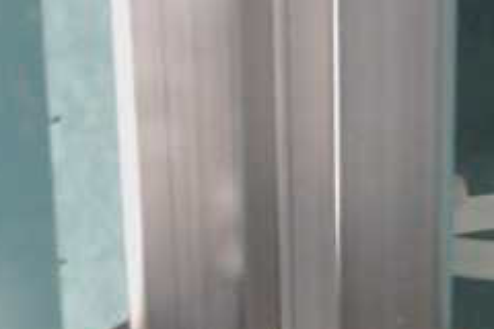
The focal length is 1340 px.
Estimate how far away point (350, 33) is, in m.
0.114
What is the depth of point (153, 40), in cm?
11.4
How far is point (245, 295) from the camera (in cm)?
12.1
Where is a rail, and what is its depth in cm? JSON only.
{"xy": [283, 15], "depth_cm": 11.4}
